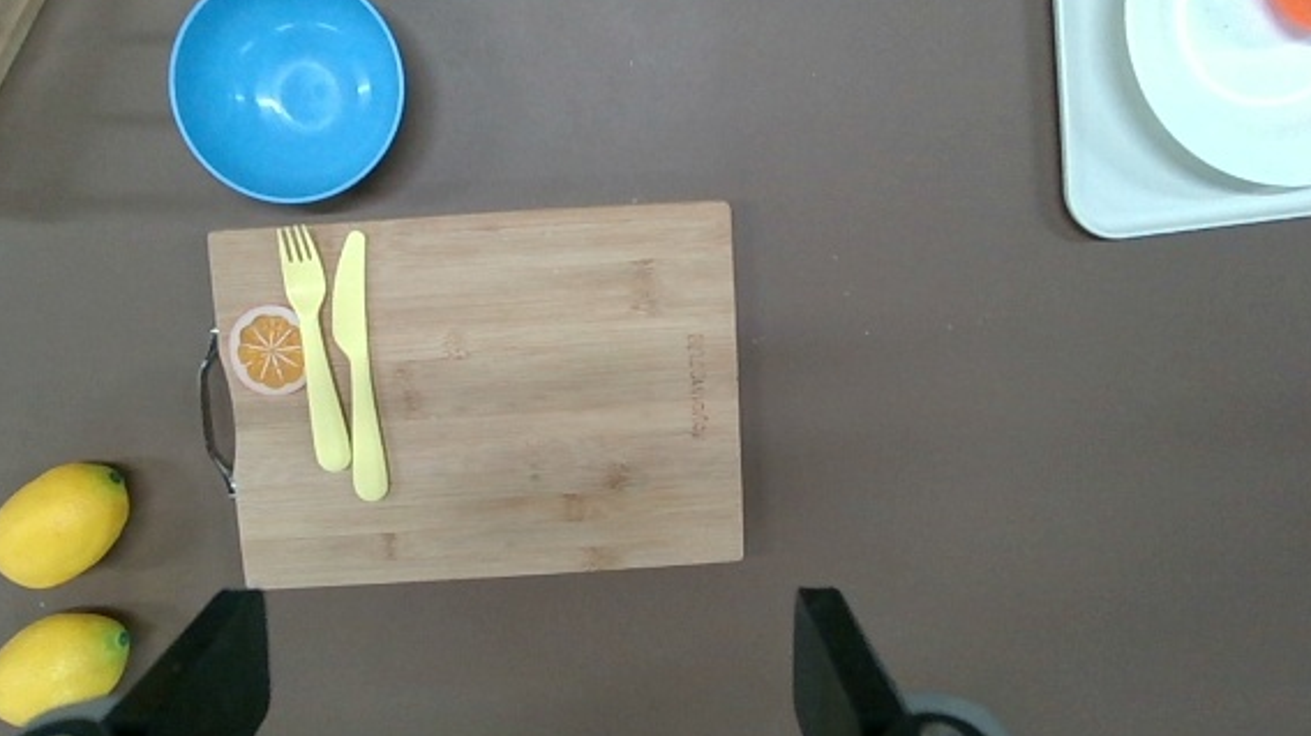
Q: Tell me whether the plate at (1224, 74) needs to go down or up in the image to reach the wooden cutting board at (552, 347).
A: Down
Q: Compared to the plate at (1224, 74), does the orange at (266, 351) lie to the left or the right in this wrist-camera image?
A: Left
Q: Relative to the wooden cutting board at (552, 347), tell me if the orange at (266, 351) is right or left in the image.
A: Left
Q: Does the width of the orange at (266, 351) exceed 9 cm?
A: No
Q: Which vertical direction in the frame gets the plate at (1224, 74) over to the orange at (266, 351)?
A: Down
